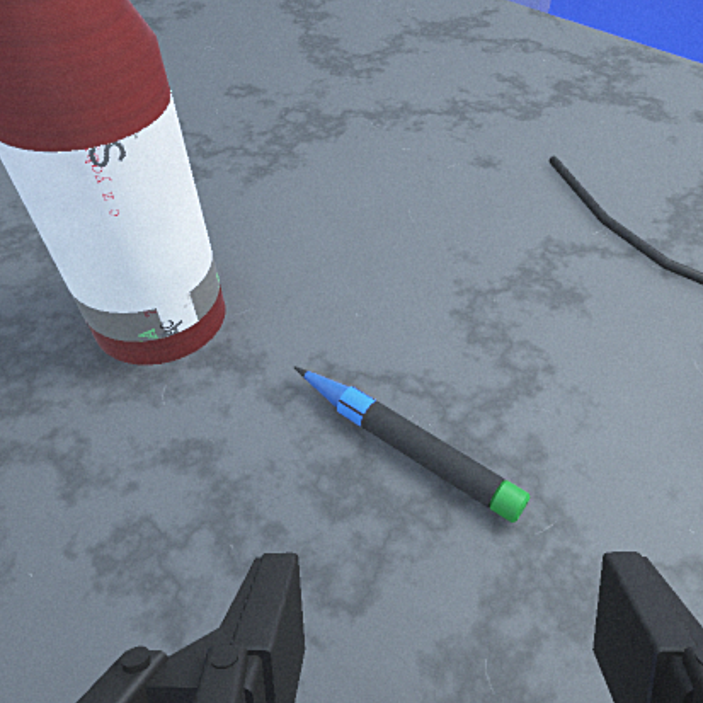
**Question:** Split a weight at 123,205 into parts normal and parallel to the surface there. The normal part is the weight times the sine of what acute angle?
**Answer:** 0 deg.

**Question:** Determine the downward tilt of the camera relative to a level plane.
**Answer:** 49 deg.

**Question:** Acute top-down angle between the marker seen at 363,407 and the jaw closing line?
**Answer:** 36 deg.

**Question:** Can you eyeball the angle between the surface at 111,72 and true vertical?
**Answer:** 25 deg.

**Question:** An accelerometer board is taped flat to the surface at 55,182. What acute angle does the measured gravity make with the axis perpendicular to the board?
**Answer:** 90 deg.

